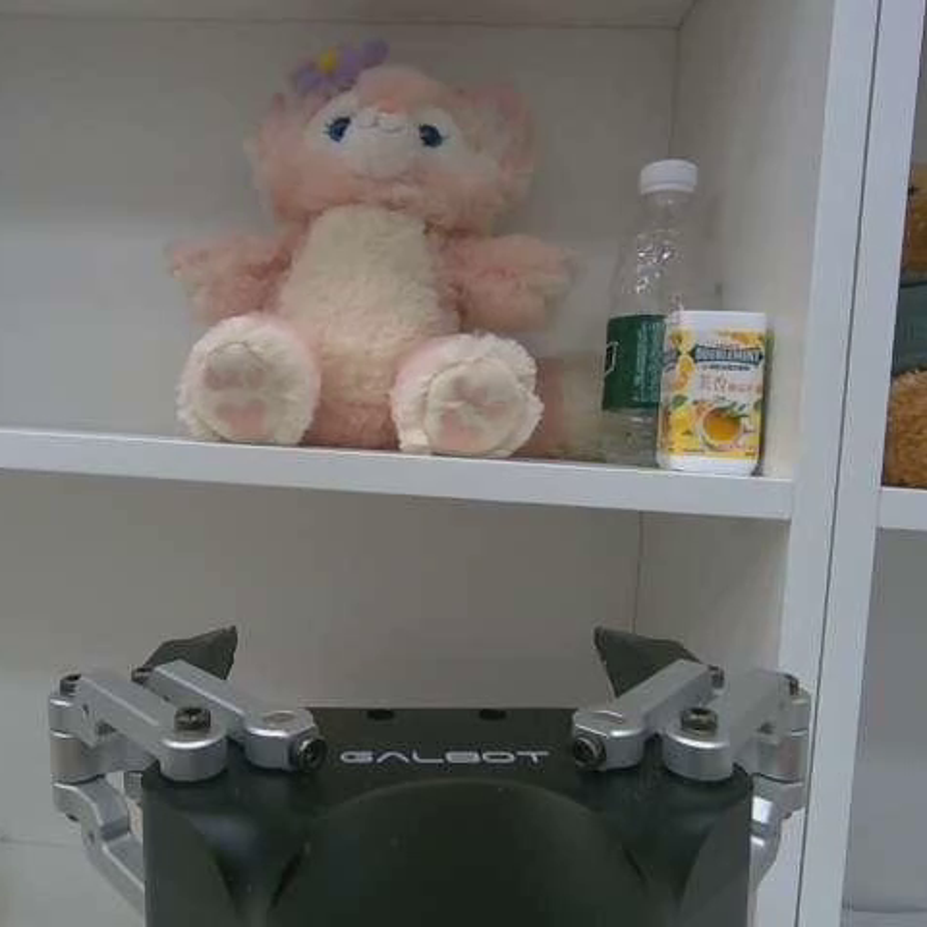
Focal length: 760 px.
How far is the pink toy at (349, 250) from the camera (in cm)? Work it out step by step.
Actual size ≈ 21.8 cm
Edges: (210, 245), (565, 259)
Apparent size = √((565 - 210)² + (259 - 245)²) = 355 px
Distance from the camera = focal length × actual size / apparent size = 760 × 21.8 / 355 = 46.7 cm
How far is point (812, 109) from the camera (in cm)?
34.4
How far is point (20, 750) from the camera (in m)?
0.619
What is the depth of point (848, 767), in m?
0.342
